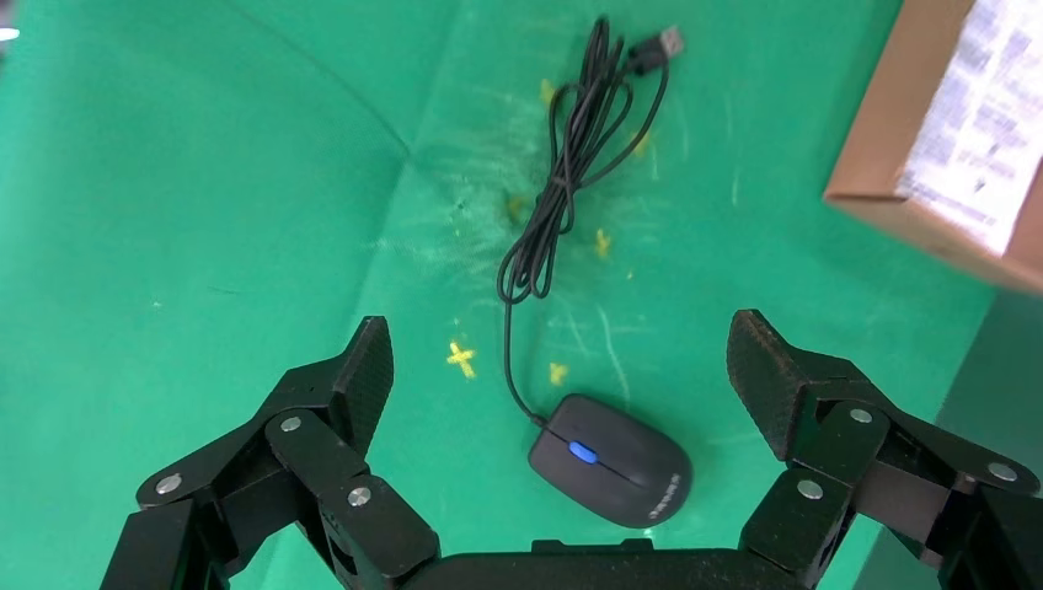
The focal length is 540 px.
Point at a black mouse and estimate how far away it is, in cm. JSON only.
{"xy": [610, 459], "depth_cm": 28.9}
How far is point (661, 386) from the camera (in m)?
0.320
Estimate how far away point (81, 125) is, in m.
0.207
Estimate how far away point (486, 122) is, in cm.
25.5
